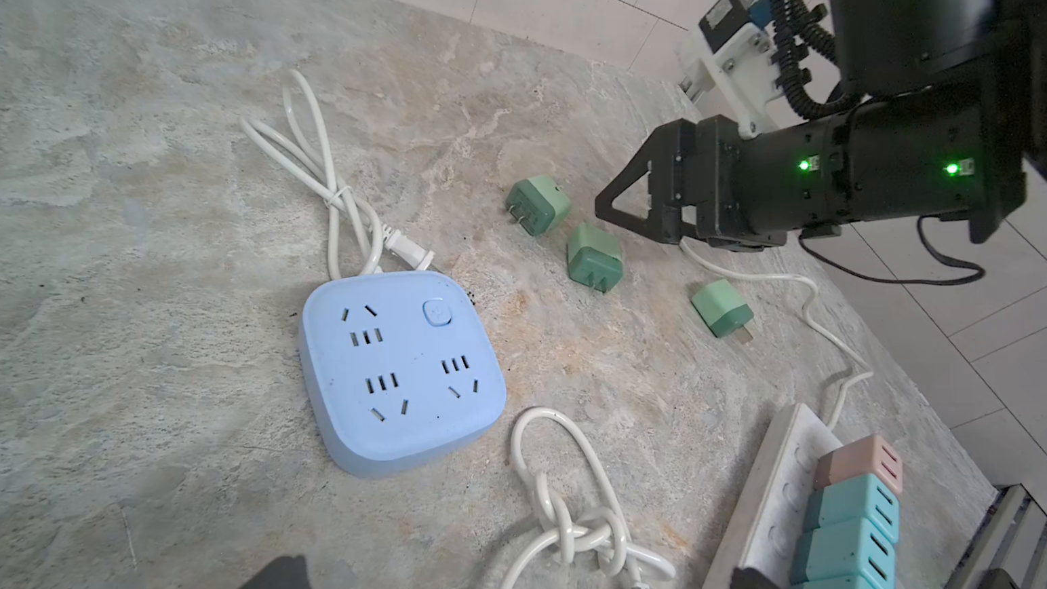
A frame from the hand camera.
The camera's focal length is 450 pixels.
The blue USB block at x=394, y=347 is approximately 98 millimeters in width.
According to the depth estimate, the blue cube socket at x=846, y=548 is 260 millimeters from the camera.
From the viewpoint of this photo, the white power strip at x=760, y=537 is 287 millimeters away.
